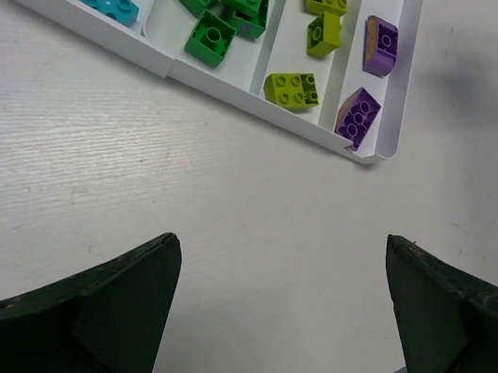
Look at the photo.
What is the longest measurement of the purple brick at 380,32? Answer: approximately 60 mm
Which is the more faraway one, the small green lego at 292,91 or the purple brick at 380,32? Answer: the purple brick
